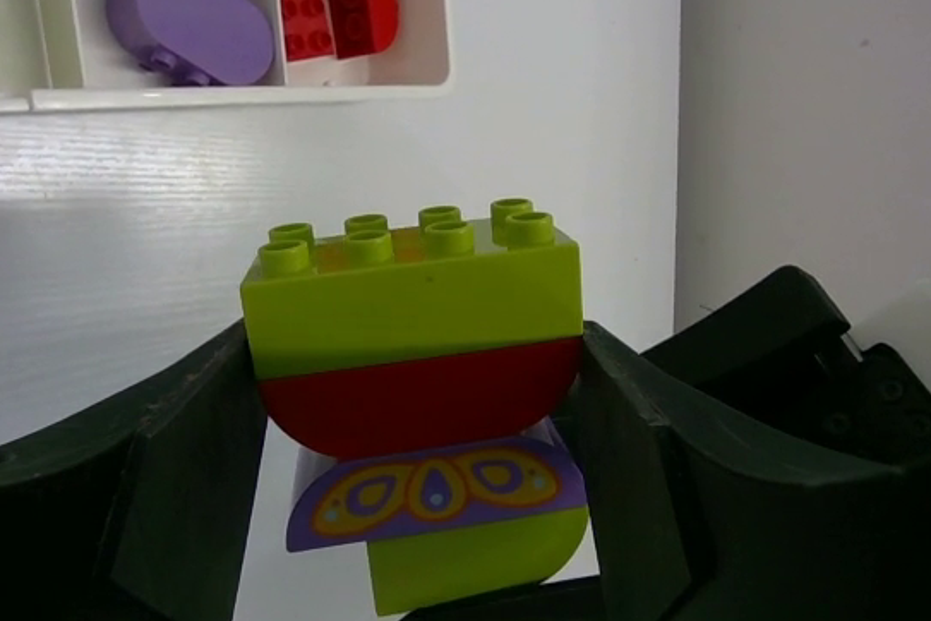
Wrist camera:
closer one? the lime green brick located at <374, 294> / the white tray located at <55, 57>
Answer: lime green brick
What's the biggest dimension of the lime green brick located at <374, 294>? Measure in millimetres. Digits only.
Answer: 61
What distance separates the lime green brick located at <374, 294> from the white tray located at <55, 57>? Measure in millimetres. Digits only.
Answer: 208
